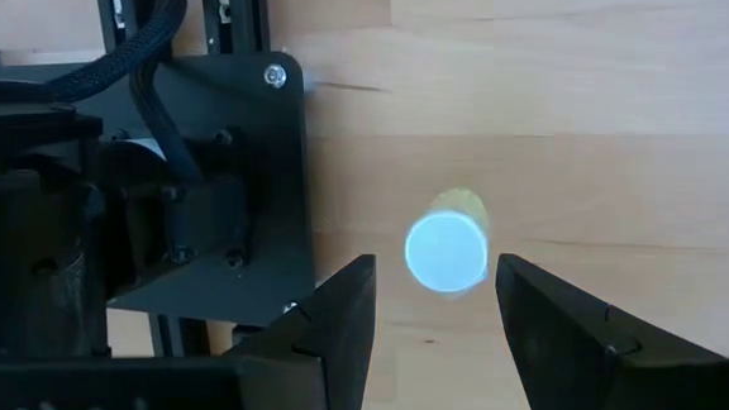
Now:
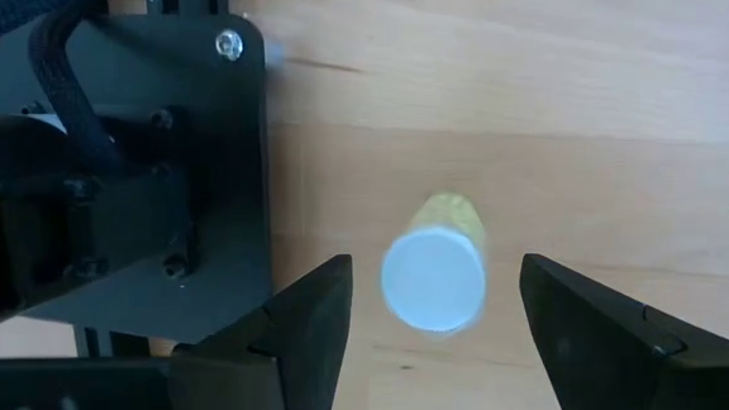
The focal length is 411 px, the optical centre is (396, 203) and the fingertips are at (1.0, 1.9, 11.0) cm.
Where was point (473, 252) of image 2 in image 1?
[478, 232]
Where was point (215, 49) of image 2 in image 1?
[264, 80]
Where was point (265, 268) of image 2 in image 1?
[307, 259]
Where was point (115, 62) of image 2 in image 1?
[186, 95]
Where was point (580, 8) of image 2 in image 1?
[565, 29]
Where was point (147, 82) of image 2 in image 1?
[210, 109]
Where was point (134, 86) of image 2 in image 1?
[201, 113]
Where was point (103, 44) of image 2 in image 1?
[176, 81]
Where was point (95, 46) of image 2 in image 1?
[171, 83]
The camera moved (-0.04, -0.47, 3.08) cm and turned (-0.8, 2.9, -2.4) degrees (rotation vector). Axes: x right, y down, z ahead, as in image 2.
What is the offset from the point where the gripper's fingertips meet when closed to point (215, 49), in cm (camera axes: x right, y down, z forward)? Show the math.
In image 1: (264, 80)
Lens distortion: small
Without the rotation = (264, 80) rotated by (0.8, -2.9, 2.4) degrees = (246, 66)
Parallax in x = 246 - 215 = 31 px
Pixels from centre = 246 - 396 = -150 px
Depth = (focal length × move right - pixels from centre × move ahead) / parallax = (411 × (-0.04) - (-150) × 3.08) / 31 = (-16.44 - (-462)) / 31 = 445.56 / 31 = 14.4 cm
Right of the camera = (x - centre x) × depth / focal length = (215 - 396) × 14.4 / 411 = -6.3 cm
Down from the camera = (y - centre y) × depth / focal length = (49 - 203) × 14.4 / 411 = -5.4 cm
From the fingertips = (right, down, depth) - fingertips = (-6.3, -5.4, 14.4) - (1.0, 1.9, 11.0) = (-7.3, -7.3, 3.4) cm
Between the fingers? no
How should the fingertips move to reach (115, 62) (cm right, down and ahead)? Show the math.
In image 1: (186, 95)
Lens distortion: small
Without the rotation = (186, 95) rotated by (0.8, -2.9, 2.4) degrees = (163, 76)
Parallax in x = 163 - 115 = 48 px
Pixels from centre = 163 - 396 = -233 px
Depth = (focal length × move right - pixels from centre × move ahead) / parallax = (411 × (-0.04) - (-233) × 3.08) / 48 = (-16.44 - (-717.64)) / 48 = 701.2 / 48 = 14.6 cm
Right of the camera = (x - centre x) × depth / focal length = (115 - 396) × 14.6 / 411 = -10.0 cm
Down from the camera = (y - centre y) × depth / focal length = (62 - 203) × 14.6 / 411 = -5.0 cm
From the fingertips = (right, down, depth) - fingertips = (-10.0, -5.0, 14.6) - (1.0, 1.9, 11.0) = (-11.0, -6.9, 3.6) cm
Between the fingers? no
